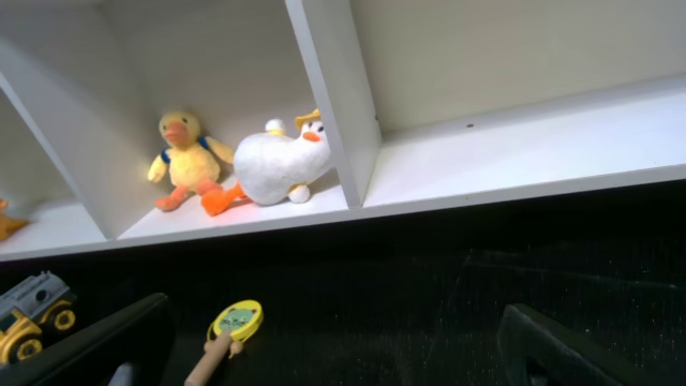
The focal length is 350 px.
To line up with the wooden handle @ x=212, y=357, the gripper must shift left.
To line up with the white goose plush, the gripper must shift left.
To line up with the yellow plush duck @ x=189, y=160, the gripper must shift left.
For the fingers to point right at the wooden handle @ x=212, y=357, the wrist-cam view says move down.
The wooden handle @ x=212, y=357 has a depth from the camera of 0.31 m.
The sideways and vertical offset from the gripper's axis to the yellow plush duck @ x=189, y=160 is 0.21 m left and 0.10 m down.
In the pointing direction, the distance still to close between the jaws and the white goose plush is 0.25 m.
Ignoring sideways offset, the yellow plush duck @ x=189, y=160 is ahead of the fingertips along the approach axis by 0.35 m.
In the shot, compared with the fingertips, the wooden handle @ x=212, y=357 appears lower.
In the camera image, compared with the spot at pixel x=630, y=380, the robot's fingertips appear higher.
